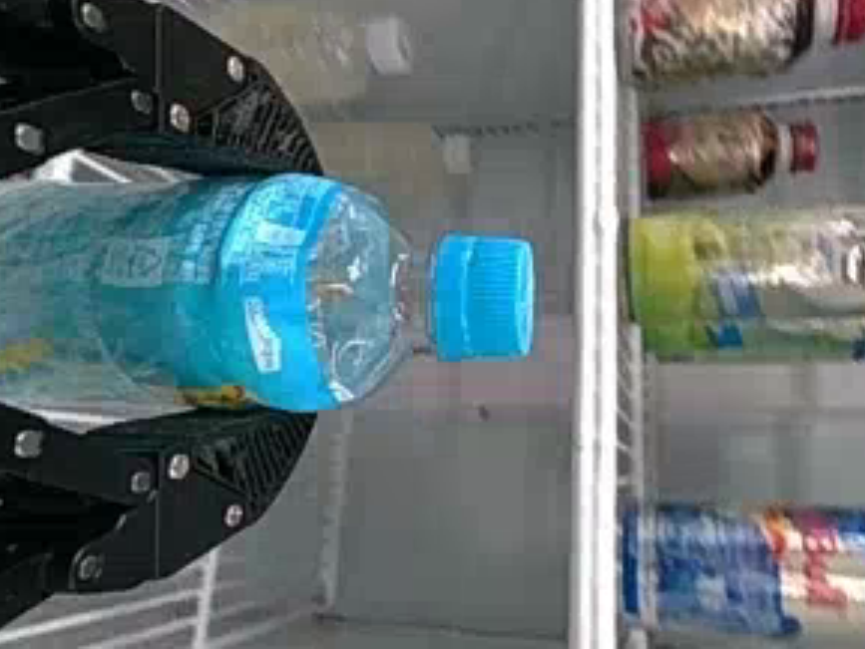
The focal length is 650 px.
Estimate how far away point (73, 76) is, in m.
0.112
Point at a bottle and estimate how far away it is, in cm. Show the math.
Location: (719, 151)
Opposite edges: (728, 115), (731, 193)
Size in pixels = sqrt((731 - 728)^2 + (193 - 115)^2) = 78 px
Physical size ≈ 5.7 cm
Depth = focal length * physical size / size in pixels = 650 * 5.7 / 78 = 47.5 cm
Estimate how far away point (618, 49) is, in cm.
34.7
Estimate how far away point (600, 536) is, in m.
0.229
